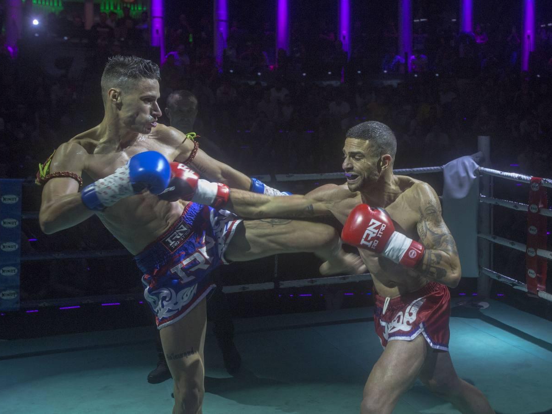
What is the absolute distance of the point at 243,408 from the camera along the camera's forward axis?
3.29 metres

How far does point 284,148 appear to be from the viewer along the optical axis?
7582mm

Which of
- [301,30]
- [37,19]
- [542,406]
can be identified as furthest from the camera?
[301,30]

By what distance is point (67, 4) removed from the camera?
61.0ft

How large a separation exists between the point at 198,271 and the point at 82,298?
2052mm

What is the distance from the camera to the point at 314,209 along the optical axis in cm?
265

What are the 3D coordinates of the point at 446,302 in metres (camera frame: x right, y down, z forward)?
(0.68, 0.38, 2.50)

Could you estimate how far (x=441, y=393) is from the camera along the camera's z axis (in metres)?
2.40

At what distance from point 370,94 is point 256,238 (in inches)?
287

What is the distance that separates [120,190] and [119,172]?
0.07m

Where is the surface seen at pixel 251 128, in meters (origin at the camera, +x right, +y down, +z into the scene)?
(-0.30, -0.97, 7.71)

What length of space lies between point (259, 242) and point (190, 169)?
1.37 ft

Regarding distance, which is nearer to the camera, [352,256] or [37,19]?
[352,256]

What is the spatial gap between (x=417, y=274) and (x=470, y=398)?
50cm

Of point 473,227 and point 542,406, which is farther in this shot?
point 473,227

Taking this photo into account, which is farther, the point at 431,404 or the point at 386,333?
the point at 431,404

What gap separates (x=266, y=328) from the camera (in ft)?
15.0

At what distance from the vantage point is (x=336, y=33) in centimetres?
1793

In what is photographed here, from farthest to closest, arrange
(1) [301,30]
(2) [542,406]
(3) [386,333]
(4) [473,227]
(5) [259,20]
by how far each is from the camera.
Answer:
1. (5) [259,20]
2. (1) [301,30]
3. (4) [473,227]
4. (2) [542,406]
5. (3) [386,333]

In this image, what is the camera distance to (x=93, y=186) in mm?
2179

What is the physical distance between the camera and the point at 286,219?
2.63 metres

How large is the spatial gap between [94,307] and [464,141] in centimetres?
543

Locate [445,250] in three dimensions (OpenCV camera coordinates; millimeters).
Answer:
(645, 167, 2379)
